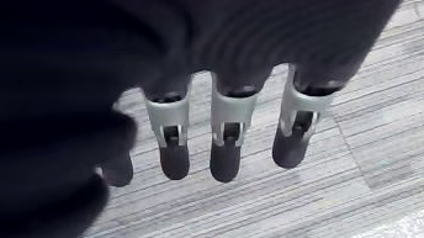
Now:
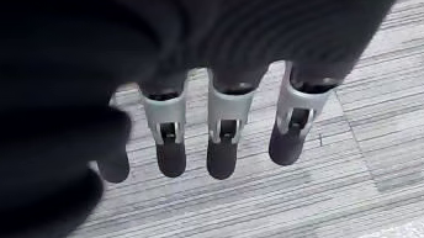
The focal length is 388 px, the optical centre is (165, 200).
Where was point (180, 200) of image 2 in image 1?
[167, 211]
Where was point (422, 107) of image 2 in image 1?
[407, 98]
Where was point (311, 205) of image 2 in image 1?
[302, 207]
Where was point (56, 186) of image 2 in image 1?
on the gripper
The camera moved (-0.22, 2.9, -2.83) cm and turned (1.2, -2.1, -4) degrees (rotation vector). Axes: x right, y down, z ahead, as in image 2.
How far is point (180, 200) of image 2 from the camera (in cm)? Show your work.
Same point in image 1: (167, 211)
Lens distortion: small
With the camera's turn undone = (167, 211) rotated by (-1.2, 2.1, 4) degrees = (180, 220)
Shift in y = 220 − 200 = 20 px
Pixels from centre = 220 − 200 = 20 px
Depth = (focal length × move down − pixels from centre × move ahead) ÷ shift = (388 × 2.9 − 20 × (-2.83)) ÷ 20 = (1125.2 − (-56.6)) ÷ 20 = 1181.8 ÷ 20 = 59.1 cm
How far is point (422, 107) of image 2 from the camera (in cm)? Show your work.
Same point in image 1: (407, 98)
Lens distortion: small
With the camera's turn undone = (407, 98) rotated by (-1.2, 2.1, 4) degrees = (432, 122)
Shift in y = 122 − 107 = 15 px
Pixels from centre = 122 − 200 = -78 px
Depth = (focal length × move down − pixels from centre × move ahead) ÷ shift = (388 × 2.9 − (-78) × (-2.83)) ÷ 15 = (1125.2 − 220.74) ÷ 15 = 904.46 ÷ 15 = 60.3 cm
